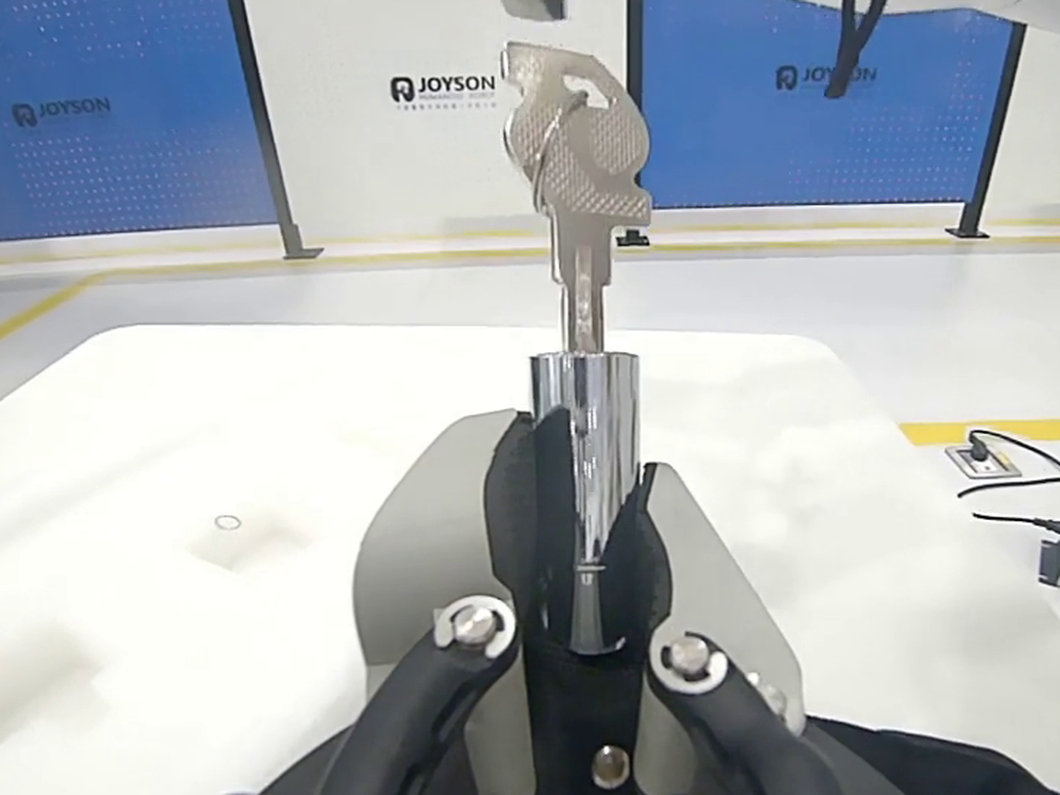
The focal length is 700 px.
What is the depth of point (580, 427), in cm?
12.1
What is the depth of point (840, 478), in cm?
39.7
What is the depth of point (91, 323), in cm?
233.6
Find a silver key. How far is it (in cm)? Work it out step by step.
Pixel: (577, 134)
Edges: (574, 53), (580, 351)
Size in pixels = √((580 − 574)² + (351 − 53)²) = 298 px
Real size ≈ 4.8 cm
Distance = focal length × real size / size in pixels = 700 × 4.8 / 298 = 11.3 cm
